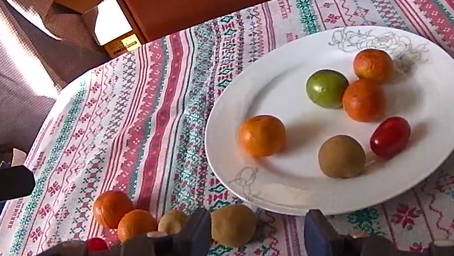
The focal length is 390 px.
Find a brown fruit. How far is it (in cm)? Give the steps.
Position in the image: (234, 225)
Endpoints: (233, 205), (236, 247)
Apparent span = √((236 − 233)² + (247 − 205)²) = 42 px
True span ≈ 2.6 cm
Depth = focal length × true span ÷ apparent span = 390 × 2.6 ÷ 42 = 24.1 cm
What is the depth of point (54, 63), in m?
0.623
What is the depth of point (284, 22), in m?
0.427
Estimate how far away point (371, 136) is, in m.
0.243
